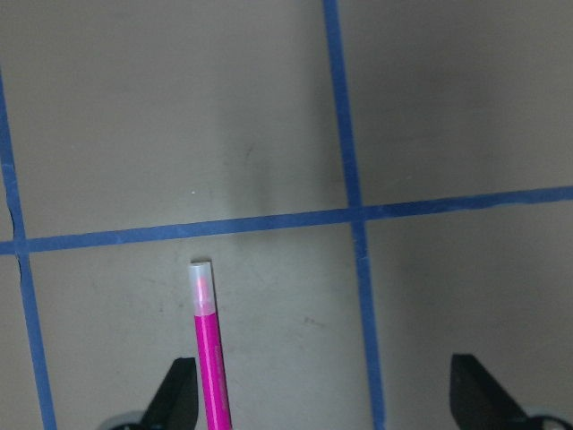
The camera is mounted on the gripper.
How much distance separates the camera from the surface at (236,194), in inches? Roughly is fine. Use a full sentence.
From the viewpoint of this photo, the surface at (236,194) is 11 in away.

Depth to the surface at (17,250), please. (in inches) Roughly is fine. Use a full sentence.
The surface at (17,250) lies at roughly 11 in from the camera.

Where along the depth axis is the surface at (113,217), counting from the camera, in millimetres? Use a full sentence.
The camera sees the surface at (113,217) at a depth of 283 mm.

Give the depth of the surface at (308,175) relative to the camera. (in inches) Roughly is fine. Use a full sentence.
Along the camera's viewing axis, the surface at (308,175) is 11 in out.

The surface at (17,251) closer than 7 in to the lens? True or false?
False.

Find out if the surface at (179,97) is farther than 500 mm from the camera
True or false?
False.

